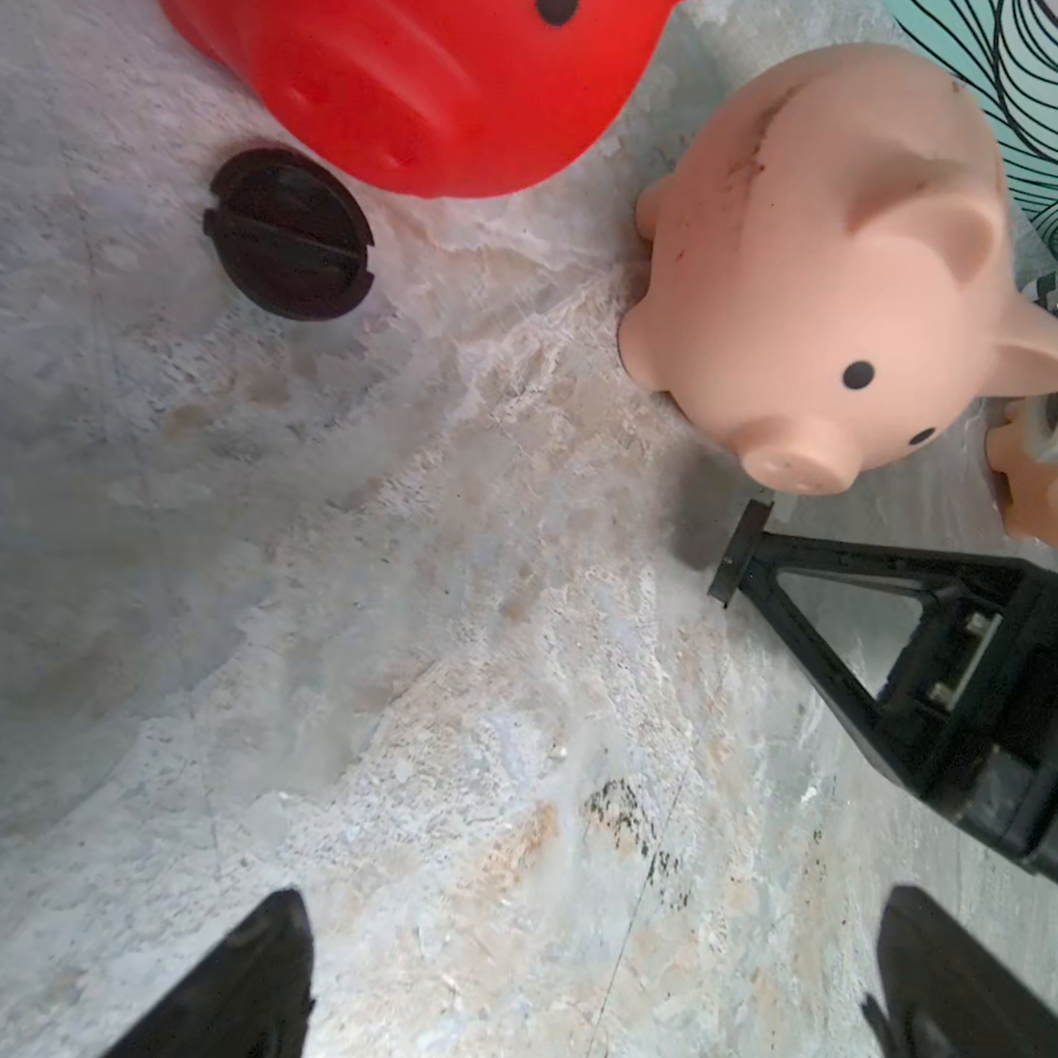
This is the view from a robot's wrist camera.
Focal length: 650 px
breadth of the peach-pink piggy bank (centimeters) = 10.9
the peach-pink piggy bank depth from viewpoint (centimeters) = 16.2
